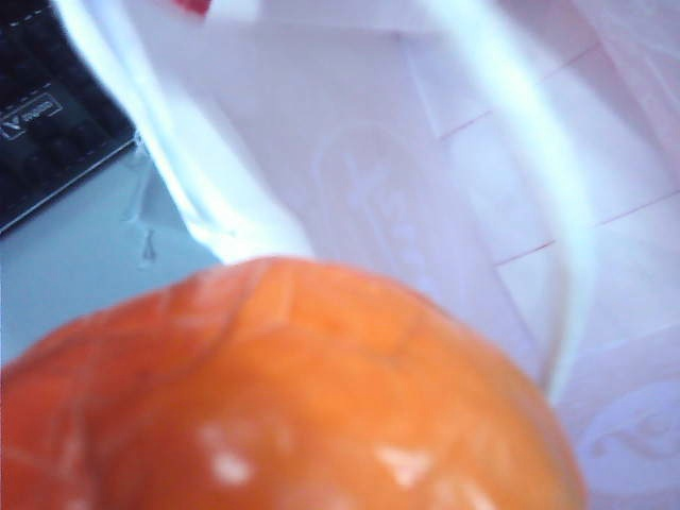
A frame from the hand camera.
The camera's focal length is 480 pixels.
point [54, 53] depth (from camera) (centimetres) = 35.3
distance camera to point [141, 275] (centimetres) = 37.5
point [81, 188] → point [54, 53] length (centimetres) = 9.9
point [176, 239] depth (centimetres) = 38.9
